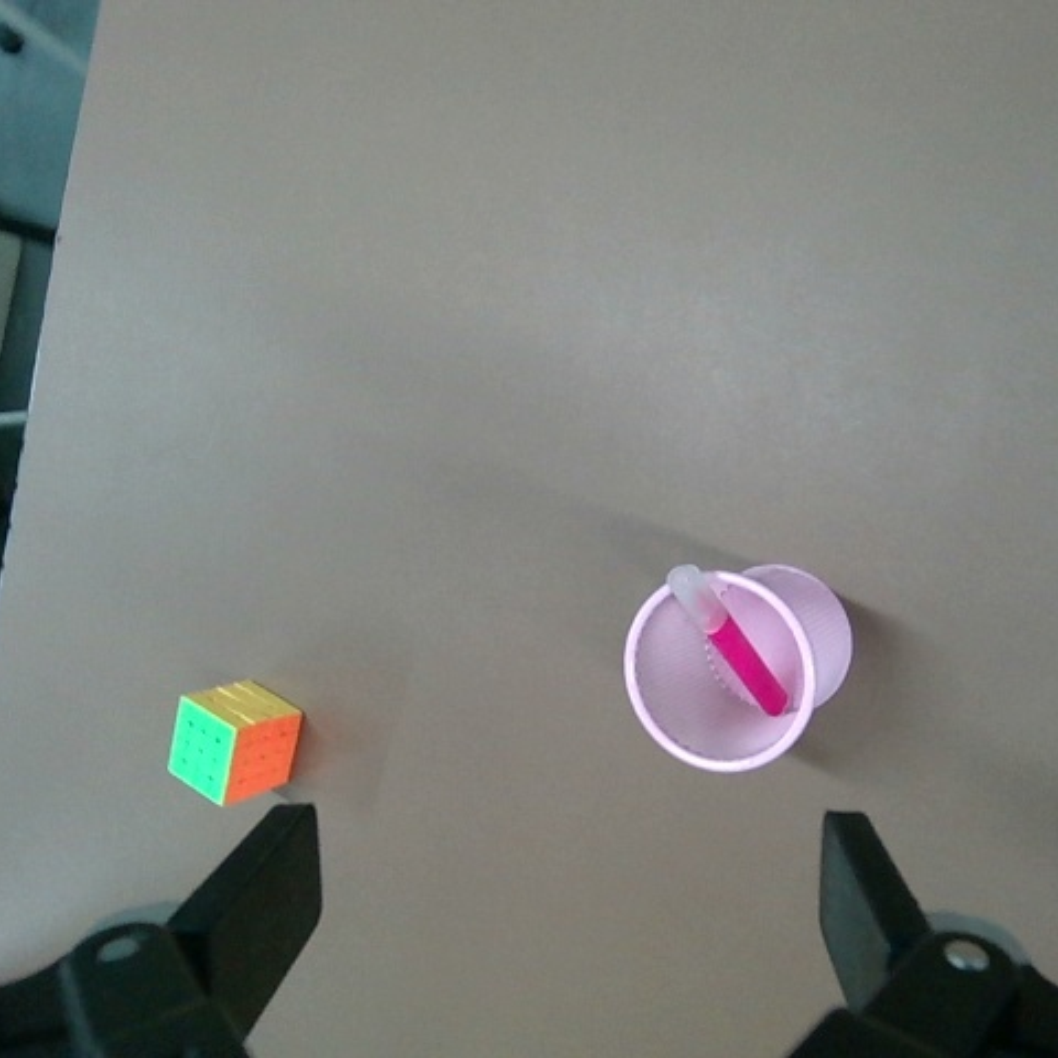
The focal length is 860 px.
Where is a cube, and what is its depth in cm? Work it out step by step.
Position in the image: (236, 732)
Opposite edges: (224, 802), (245, 683)
Span in the image = √((245 - 224)² + (802 - 683)²) = 121 px
Actual span ≈ 8.8 cm
Distance from the camera = focal length · actual span / span in the image = 860 · 8.8 / 121 = 62.5 cm
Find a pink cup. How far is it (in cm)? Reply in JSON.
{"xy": [697, 710], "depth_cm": 43.5}
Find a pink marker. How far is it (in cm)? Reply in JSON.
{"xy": [688, 583], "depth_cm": 37.0}
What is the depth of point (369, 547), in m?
0.593
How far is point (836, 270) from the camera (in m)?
0.443
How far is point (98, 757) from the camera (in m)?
0.742
